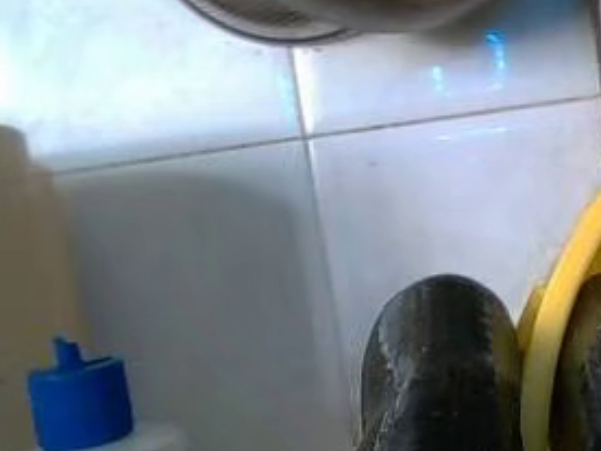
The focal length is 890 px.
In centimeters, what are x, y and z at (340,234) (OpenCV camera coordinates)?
(2.2, 0.5, 46.7)

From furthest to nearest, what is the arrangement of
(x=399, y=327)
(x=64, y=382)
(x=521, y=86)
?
(x=521, y=86) > (x=64, y=382) > (x=399, y=327)

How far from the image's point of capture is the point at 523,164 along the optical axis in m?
0.456

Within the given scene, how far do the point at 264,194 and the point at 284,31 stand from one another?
0.085 m

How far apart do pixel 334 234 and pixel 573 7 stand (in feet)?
0.570

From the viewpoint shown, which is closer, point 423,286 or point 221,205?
point 423,286

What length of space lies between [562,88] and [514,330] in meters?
0.384

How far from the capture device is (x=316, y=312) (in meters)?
0.468

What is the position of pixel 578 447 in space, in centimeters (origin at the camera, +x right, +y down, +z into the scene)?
(2.4, 1.9, 7.1)

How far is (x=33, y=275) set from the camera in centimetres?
37.5

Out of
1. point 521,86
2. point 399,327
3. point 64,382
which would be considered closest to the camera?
point 399,327

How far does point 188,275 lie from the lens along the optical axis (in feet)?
1.562

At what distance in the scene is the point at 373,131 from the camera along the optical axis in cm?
46.5

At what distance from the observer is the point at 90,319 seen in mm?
480

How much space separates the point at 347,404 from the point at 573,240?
1.259 ft

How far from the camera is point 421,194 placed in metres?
0.462

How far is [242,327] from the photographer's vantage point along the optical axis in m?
0.472

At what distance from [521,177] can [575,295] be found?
37.7 cm

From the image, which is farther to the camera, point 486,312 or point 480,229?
point 480,229

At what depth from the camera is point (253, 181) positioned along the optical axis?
47.3 cm

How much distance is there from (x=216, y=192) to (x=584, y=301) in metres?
0.393

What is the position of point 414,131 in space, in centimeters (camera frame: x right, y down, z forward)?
(6.1, -5.0, 46.3)
